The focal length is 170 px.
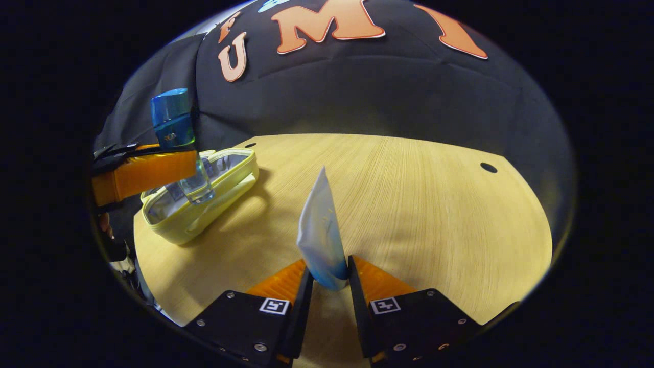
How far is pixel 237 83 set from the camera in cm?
50.9

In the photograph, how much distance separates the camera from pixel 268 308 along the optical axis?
2.49 inches

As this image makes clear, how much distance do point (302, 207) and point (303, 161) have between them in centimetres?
18.4

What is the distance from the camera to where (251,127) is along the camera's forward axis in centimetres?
68.8

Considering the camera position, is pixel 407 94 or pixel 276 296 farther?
pixel 407 94

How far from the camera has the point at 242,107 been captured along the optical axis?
608mm

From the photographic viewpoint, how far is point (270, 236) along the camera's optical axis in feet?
0.722

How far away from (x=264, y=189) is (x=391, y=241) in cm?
26.6

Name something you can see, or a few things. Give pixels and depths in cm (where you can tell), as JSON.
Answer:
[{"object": "open suitcase", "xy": [197, 224], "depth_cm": 19.5}, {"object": "wooden table", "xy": [409, 204], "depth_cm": 24.3}, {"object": "bottle", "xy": [177, 138]}]

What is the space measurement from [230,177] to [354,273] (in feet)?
0.835

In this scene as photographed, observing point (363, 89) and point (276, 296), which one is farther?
point (363, 89)

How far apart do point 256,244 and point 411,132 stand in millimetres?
512

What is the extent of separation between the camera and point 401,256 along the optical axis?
0.566ft

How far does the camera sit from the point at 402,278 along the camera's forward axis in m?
0.147

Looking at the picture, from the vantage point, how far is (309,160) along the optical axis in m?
0.415

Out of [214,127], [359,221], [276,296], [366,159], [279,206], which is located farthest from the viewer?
[214,127]

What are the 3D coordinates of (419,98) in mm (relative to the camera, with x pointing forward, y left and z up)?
(340, -246, 285)

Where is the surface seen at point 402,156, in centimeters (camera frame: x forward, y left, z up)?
(37.6, -18.1, 9.4)
